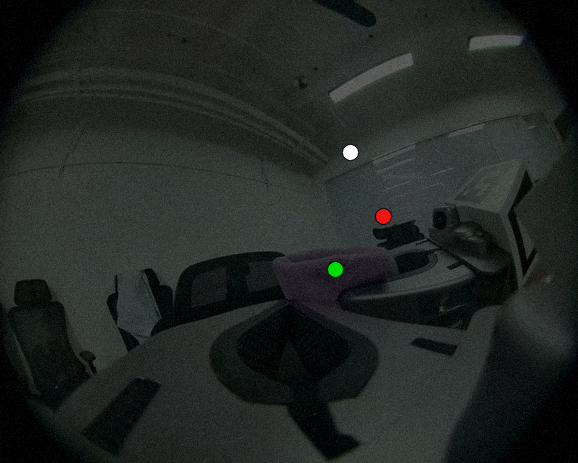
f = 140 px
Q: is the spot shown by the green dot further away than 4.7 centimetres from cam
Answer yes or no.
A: yes
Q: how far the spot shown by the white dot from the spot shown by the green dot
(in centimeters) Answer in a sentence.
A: A straight line from the spot shown by the white dot to the spot shown by the green dot would be 296 centimetres long.
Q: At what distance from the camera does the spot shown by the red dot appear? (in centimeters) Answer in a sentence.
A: The spot shown by the red dot lies at roughly 203 centimetres from the camera.
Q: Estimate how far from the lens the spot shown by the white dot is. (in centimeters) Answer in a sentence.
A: In this image, the depth of the spot shown by the white dot is roughly 229 centimetres.
